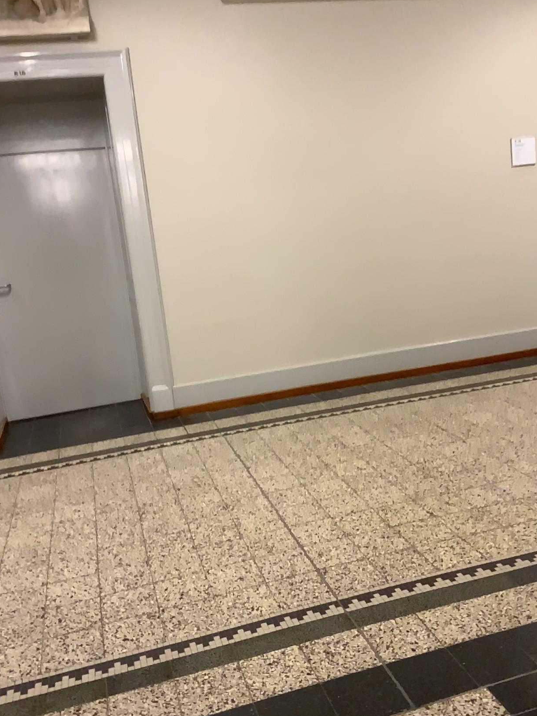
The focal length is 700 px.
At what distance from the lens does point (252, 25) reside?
4.73 m

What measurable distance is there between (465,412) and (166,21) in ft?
10.5

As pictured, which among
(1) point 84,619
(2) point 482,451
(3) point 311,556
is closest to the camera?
(1) point 84,619

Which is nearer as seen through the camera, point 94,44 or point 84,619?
point 84,619

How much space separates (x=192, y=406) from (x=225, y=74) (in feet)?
7.59

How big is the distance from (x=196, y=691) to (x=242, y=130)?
3769 millimetres

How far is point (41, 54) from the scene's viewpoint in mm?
4345

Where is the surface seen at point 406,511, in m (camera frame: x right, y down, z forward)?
(0.60, 0.66, 3.06)

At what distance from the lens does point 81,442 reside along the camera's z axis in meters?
4.50

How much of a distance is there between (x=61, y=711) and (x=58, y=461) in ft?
7.41

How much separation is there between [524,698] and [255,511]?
5.06 feet

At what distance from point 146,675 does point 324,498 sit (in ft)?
4.32

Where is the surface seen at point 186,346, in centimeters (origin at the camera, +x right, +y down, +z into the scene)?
(-58, -8, 497)

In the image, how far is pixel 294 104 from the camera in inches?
193

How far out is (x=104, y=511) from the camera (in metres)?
3.42

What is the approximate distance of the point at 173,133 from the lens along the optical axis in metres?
4.72

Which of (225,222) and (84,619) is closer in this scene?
(84,619)

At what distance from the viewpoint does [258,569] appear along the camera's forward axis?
2704 mm

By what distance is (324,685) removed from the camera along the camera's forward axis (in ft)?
6.67

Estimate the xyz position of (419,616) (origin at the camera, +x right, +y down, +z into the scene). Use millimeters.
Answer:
(490, 836, 2301)

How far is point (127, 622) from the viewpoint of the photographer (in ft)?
8.06

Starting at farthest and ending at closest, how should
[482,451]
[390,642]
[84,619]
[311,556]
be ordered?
[482,451]
[311,556]
[84,619]
[390,642]

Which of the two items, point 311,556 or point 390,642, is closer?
point 390,642
